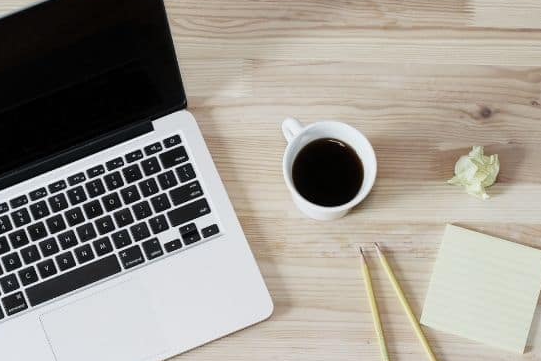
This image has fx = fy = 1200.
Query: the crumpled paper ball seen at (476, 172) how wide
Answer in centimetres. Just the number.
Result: 4.6
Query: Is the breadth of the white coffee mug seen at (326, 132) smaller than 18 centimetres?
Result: yes
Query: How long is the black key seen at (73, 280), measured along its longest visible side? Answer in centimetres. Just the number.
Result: 9.0
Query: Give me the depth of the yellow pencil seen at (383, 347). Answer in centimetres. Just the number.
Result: 113.7
